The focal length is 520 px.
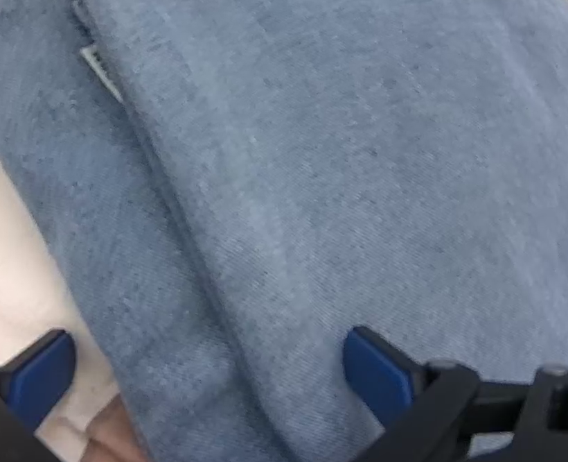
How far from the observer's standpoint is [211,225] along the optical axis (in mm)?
133

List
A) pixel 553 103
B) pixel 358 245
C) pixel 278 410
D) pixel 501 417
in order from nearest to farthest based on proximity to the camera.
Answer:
pixel 501 417 < pixel 278 410 < pixel 358 245 < pixel 553 103

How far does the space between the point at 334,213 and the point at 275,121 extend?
3.3 centimetres

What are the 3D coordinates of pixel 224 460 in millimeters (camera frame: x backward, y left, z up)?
(-134, 15, -65)

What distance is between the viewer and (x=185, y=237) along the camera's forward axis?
13.4cm

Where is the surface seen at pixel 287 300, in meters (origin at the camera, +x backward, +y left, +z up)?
(-0.138, -0.001, -0.019)

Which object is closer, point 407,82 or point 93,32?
point 93,32

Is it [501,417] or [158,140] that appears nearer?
[501,417]

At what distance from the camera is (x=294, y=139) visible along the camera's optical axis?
0.510ft

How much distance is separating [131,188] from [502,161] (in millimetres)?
133

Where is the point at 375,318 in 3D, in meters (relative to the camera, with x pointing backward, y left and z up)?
(-0.153, -0.028, -0.026)

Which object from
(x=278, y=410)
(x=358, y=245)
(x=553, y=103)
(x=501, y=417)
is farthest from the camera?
(x=553, y=103)

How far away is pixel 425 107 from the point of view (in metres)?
0.171

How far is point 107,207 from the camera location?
0.133 m

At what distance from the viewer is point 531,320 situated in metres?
0.176

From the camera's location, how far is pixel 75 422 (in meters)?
0.140

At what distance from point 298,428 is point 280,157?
0.078 meters

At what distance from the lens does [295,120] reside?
0.513 ft

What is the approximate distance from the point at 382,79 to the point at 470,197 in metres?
0.051

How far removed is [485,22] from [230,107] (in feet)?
0.376

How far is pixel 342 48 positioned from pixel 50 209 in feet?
0.350

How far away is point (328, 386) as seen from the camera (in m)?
0.138

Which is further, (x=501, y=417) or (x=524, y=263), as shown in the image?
(x=524, y=263)
